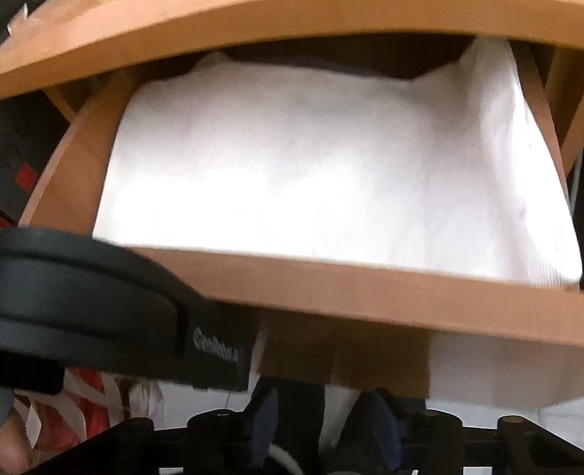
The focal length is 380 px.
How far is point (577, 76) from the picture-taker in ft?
0.56

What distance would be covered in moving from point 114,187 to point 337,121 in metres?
0.17

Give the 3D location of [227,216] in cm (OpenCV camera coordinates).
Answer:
(-4.3, -1.4, 26.0)

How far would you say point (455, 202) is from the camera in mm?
202

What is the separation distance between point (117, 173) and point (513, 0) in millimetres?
274

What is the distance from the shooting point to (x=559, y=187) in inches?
5.32

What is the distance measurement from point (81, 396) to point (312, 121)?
40.3cm

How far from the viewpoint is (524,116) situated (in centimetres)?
15.2

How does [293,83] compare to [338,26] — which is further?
[293,83]

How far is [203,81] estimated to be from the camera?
0.29 meters

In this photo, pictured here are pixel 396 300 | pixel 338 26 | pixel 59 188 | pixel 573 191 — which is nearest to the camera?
pixel 396 300

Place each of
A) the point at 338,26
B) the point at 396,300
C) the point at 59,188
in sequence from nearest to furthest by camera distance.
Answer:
the point at 396,300 < the point at 338,26 < the point at 59,188

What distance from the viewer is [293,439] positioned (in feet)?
1.28

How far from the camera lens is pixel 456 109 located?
23.4 cm

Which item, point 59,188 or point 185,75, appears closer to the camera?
point 59,188

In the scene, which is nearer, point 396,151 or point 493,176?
point 493,176

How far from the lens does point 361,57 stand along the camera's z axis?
28.2cm

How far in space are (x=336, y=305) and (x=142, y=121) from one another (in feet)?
0.84

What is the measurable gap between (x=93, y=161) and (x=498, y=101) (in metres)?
0.27

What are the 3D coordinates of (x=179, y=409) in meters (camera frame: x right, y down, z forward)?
(-0.174, 0.250, 0.528)

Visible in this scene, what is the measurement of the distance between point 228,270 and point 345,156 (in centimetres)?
17.2

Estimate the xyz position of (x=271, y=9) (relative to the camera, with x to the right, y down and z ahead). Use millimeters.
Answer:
(-10, -91, 135)

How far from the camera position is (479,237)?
17.2cm
